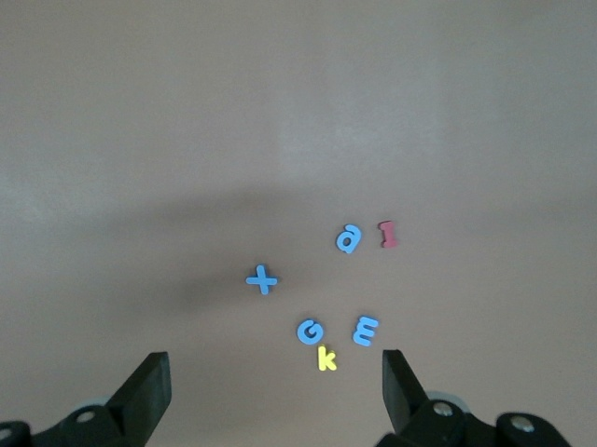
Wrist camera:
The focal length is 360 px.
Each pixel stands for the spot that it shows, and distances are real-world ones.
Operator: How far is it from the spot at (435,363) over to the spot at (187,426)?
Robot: 33.7 centimeters
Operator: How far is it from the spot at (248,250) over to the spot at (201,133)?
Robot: 14.8 centimeters
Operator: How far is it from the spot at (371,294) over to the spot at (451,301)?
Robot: 10.3 centimeters
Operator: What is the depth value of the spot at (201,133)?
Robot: 41.8 centimeters
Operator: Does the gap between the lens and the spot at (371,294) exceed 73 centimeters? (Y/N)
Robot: N
